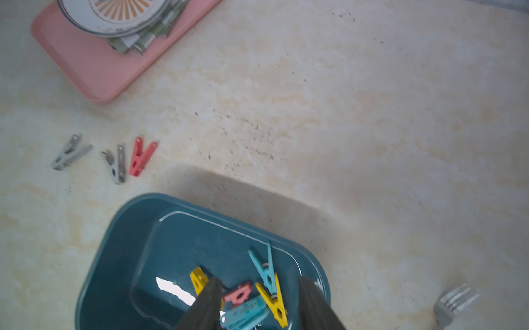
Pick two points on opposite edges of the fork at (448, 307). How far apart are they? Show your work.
True size ≈ 5.5 cm
Opposite edges: (437, 318), (469, 287)
Size in the image = √((469 - 437)² + (318 - 287)²) = 45 px
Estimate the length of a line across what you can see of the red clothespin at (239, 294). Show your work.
True size ≈ 3.1 cm
Opposite edges: (230, 301), (252, 287)
Size in the image = √((252 - 230)² + (301 - 287)²) = 26 px
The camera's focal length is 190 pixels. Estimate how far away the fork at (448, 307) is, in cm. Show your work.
Distance from the camera = focal length × true size / size in the image = 190 × 5.5 / 45 = 23.2 cm
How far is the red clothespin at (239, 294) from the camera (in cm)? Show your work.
Distance from the camera = focal length × true size / size in the image = 190 × 3.1 / 26 = 22.7 cm
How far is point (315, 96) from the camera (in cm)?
28.5
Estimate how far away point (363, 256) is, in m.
0.24
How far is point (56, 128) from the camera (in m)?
0.30
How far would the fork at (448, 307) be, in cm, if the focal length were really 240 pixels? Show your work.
Distance from the camera = focal length × true size / size in the image = 240 × 5.5 / 45 = 29.3 cm
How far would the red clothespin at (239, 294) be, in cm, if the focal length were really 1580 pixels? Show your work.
Distance from the camera = focal length × true size / size in the image = 1580 × 3.1 / 26 = 188.4 cm
